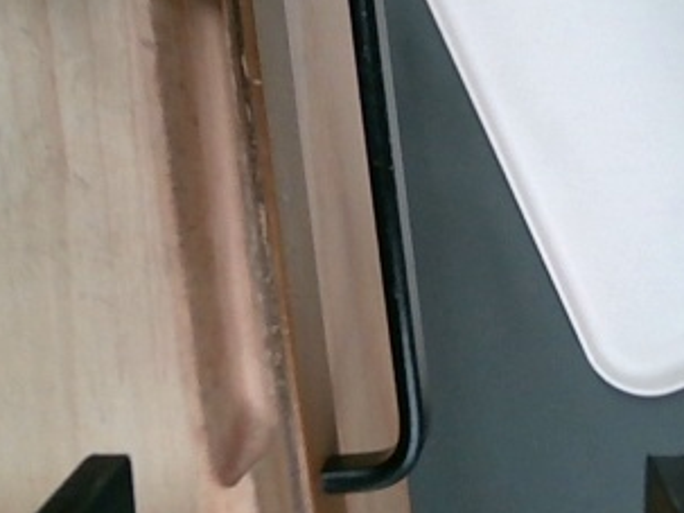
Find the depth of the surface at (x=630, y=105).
44.7 centimeters.
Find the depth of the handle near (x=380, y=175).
22.4 centimeters.
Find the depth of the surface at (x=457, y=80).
47.4 centimeters.
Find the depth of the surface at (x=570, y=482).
49.2 centimeters.
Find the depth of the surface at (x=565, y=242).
47.0 centimeters.
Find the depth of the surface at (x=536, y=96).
46.1 centimeters.
